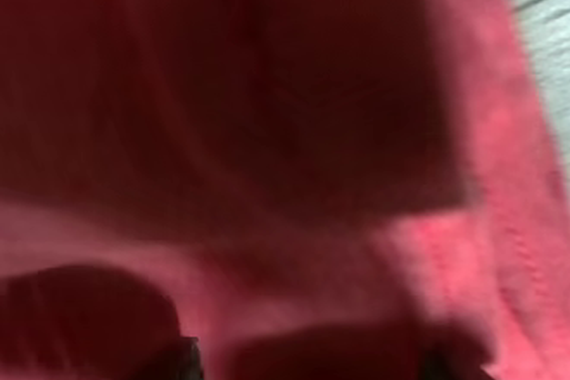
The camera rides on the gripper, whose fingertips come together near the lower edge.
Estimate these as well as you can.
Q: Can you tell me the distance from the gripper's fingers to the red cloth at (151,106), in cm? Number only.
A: 5.1
